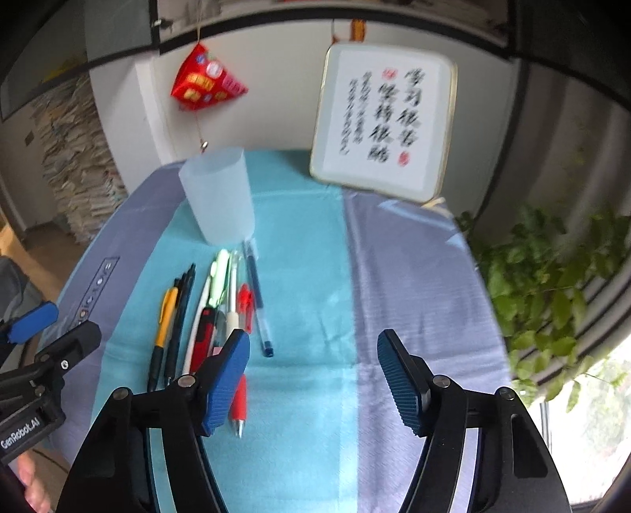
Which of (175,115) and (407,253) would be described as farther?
(175,115)

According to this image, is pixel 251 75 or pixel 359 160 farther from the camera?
pixel 251 75

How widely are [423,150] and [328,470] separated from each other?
36.9cm

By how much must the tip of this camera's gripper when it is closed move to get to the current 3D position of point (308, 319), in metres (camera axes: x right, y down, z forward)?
(-0.005, 0.006, 0.079)

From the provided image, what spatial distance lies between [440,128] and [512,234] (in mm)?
290

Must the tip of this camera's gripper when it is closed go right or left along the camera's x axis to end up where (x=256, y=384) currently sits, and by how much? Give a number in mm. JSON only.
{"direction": "left", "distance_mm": 45}

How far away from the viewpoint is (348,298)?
221 mm

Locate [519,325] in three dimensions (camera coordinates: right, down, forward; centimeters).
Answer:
(44.9, 12.1, 37.7)

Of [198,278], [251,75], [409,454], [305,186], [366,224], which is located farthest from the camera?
[251,75]

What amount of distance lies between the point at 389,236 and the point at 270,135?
52.6 centimetres

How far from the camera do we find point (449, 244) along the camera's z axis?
0.866 ft

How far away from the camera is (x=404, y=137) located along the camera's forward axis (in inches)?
11.22

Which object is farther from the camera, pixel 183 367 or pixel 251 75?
pixel 251 75

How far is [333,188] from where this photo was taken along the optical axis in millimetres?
341

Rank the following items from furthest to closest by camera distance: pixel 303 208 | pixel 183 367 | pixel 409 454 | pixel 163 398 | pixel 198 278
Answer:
pixel 303 208, pixel 198 278, pixel 183 367, pixel 409 454, pixel 163 398

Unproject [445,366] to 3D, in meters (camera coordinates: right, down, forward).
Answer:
(0.110, 0.081, 0.170)

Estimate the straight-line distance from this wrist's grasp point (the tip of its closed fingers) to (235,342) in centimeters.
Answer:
4.6

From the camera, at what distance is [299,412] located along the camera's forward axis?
156mm

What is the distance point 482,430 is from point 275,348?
16.2cm

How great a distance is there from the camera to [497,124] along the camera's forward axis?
47.4cm

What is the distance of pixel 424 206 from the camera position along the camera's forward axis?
313 mm

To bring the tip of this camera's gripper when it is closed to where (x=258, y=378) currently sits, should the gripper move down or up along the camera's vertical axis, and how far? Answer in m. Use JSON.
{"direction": "down", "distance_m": 0.048}

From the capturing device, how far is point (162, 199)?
0.355 metres

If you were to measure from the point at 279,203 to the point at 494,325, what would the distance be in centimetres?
30.1

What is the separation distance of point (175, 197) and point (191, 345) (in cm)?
28.6

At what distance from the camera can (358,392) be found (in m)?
0.163

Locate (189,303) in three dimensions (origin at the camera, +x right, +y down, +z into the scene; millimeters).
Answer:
(-124, 34, 220)
